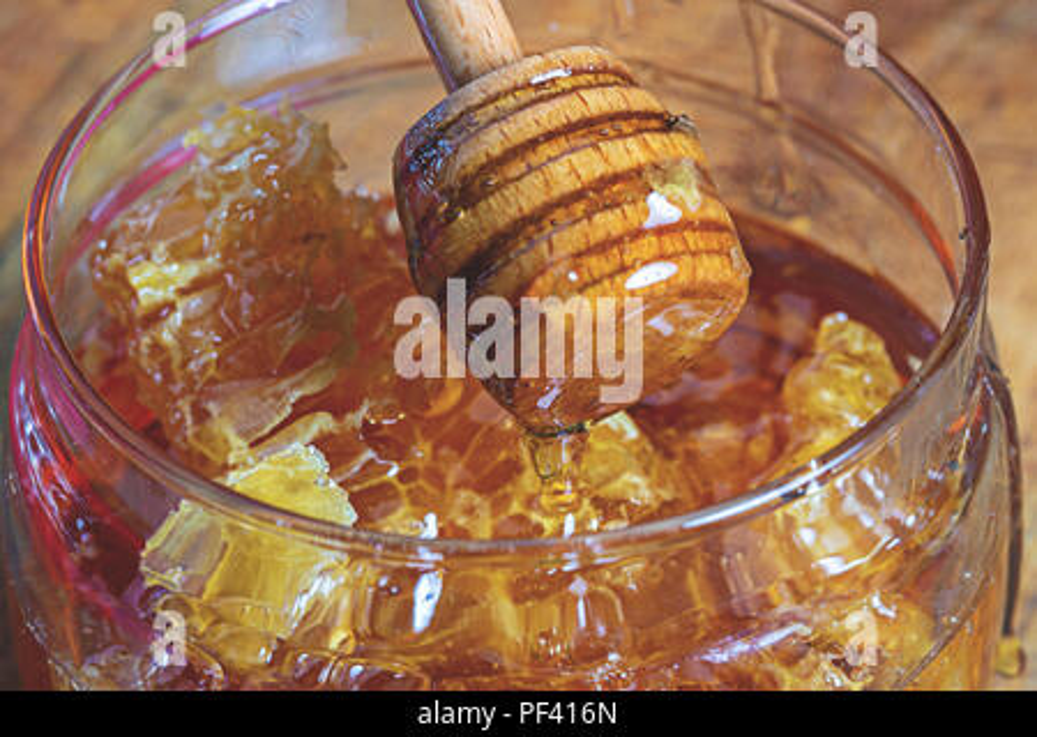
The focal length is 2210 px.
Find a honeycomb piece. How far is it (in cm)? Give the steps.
Position in the image: (233, 284)
Endpoints: (197, 464), (284, 109)
Apparent size = sqrt((284 - 197)^2 + (464 - 109)^2) = 366 px
Actual size: about 3.7 cm
Distance from the camera = focal length * actual size / apparent size = 2210 * 3.7 / 366 = 22.3 cm
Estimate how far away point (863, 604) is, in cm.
19.2
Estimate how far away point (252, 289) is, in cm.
22.2
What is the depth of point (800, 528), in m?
0.183
